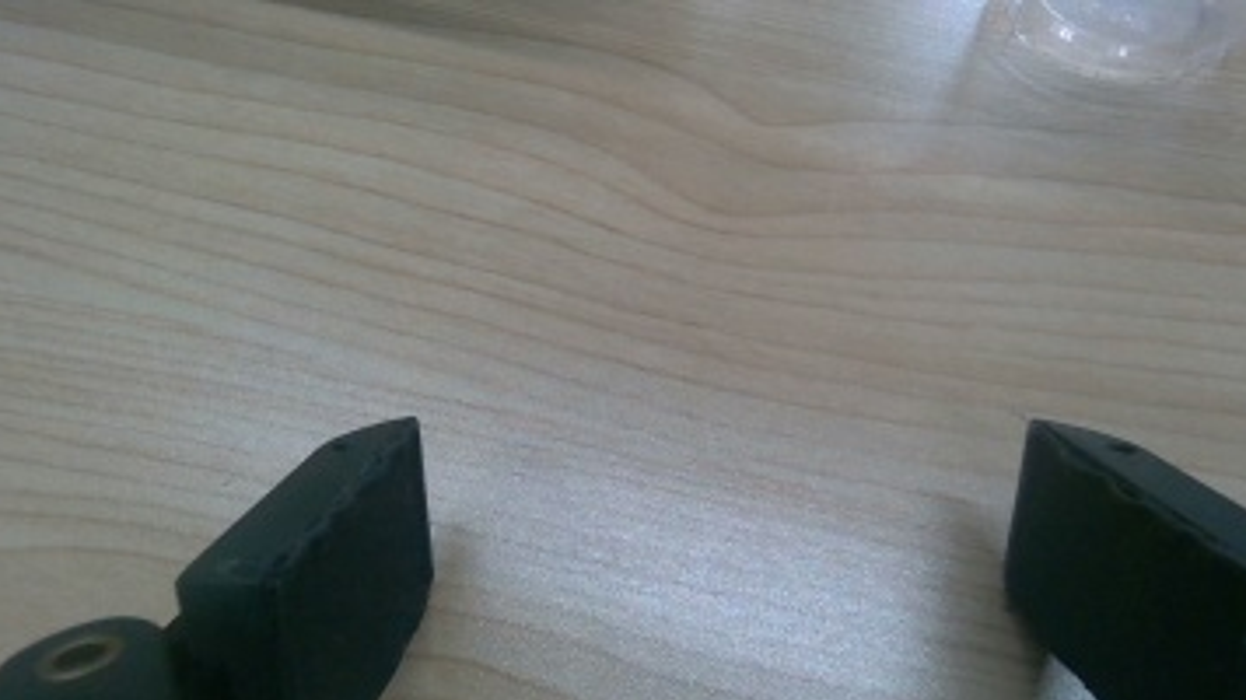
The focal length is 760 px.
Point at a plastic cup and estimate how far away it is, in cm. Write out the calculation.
Pixel: (1121, 40)
Endpoints: (1023, 42), (1233, 42)
Apparent span = 1233 - 1023 = 210 px
Real span ~ 4.2 cm
Depth = focal length * real span / apparent span = 760 * 4.2 / 210 = 15.2 cm
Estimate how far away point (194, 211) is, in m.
0.136
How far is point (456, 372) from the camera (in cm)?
11.9
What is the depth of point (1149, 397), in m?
0.117
